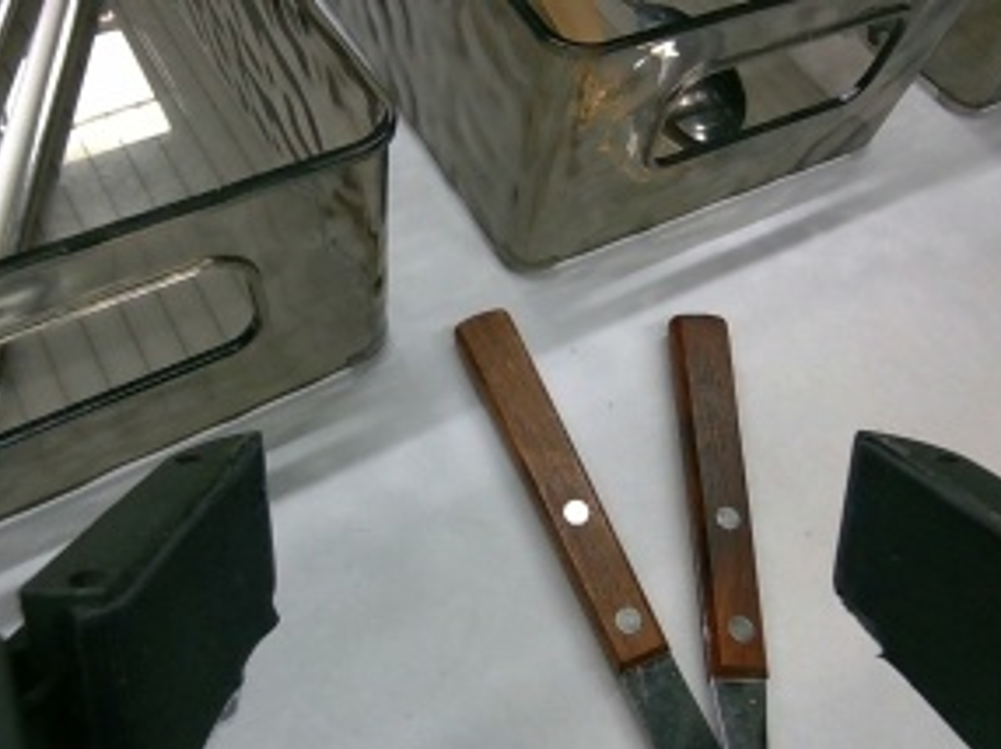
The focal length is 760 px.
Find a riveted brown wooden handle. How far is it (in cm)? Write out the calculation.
Position in the image: (498, 362)
Endpoints: (476, 315), (642, 659)
Size in pixels = sqrt((642 - 476)^2 + (659 - 315)^2) = 382 px
Physical size ≈ 9.5 cm
Distance = focal length * physical size / size in pixels = 760 * 9.5 / 382 = 18.9 cm
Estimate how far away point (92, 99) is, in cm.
23.3
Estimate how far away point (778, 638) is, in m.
0.18
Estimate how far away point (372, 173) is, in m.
0.14
